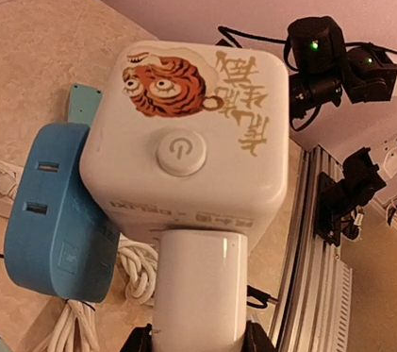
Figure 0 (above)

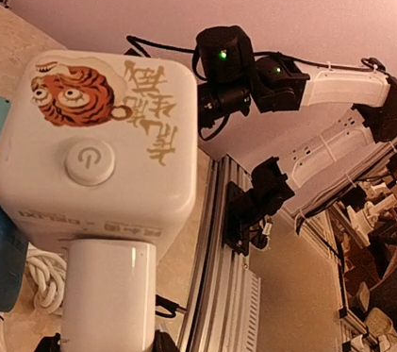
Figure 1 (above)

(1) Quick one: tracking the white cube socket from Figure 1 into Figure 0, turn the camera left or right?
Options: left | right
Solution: right
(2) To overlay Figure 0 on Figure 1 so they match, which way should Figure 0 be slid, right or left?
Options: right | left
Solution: left
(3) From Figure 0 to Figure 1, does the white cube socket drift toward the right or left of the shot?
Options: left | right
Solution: left
